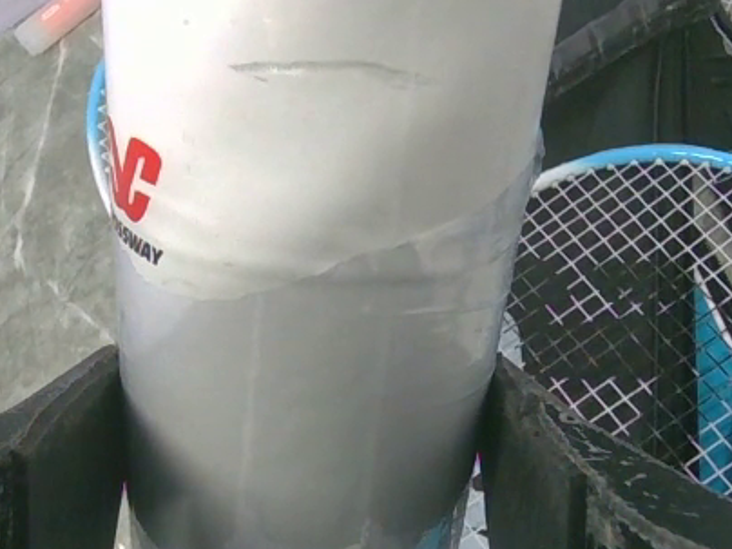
- the point at <363, 497>-the point at <718, 357> closer to camera: the point at <363, 497>
- the point at <66, 109> depth estimate: 465 mm
- shallower of the point at <640, 192> and the point at <238, 328>: the point at <238, 328>
- the point at <557, 285> vs the point at <231, 154> farther: the point at <557, 285>
- d(the point at <66, 109>, the point at <718, 357>): 380 mm
- the point at <363, 497> distance from the point at <238, 328>: 32 mm
